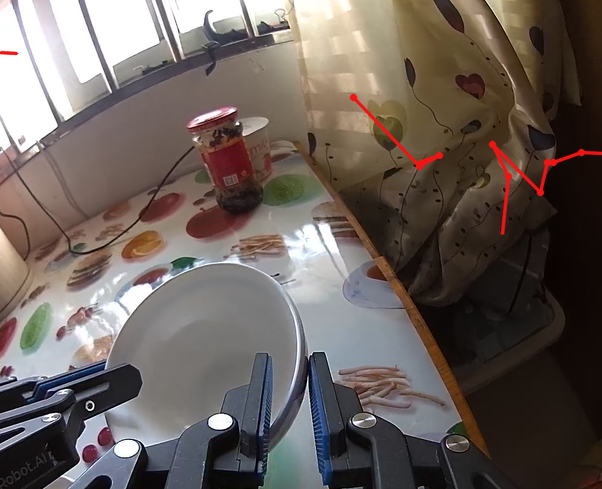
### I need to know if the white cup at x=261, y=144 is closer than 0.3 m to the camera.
no

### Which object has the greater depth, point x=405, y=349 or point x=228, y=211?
point x=228, y=211

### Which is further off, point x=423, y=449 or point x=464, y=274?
point x=464, y=274

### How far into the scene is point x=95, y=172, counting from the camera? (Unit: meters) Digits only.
0.521

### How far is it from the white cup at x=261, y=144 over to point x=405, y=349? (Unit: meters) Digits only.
0.348

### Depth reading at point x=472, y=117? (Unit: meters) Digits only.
0.383

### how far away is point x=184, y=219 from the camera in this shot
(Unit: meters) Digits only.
0.434

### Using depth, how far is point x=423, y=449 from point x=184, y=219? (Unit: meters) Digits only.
0.435

